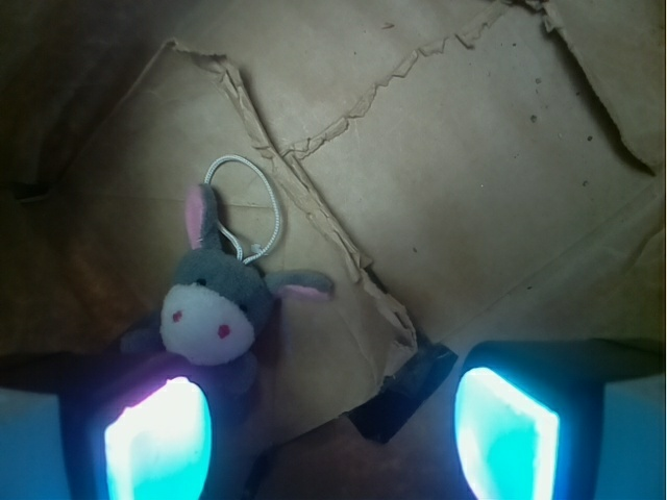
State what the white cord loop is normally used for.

Hanging or attaching something

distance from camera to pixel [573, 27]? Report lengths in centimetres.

11.1 cm

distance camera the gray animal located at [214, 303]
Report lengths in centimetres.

11.6 cm

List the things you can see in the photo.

A gray plush donkey with a white cord loop, torn brown cardboard or paper, black tape-like pieces, and two glowing gripper fingers.

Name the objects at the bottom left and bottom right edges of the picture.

Glowing gripper fingers

